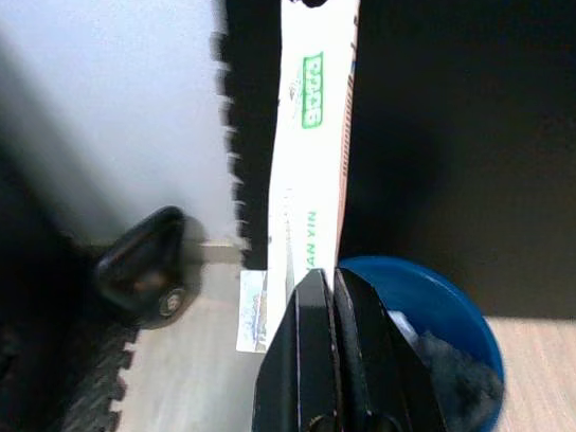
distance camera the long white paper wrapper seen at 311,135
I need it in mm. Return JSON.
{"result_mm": 121}
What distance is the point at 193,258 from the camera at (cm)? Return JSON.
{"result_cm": 92.8}
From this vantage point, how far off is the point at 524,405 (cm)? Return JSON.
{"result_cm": 76.5}
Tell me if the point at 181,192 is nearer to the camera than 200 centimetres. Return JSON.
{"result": true}
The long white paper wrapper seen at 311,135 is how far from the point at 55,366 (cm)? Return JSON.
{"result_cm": 82.2}
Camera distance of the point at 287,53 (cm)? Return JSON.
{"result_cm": 13.4}
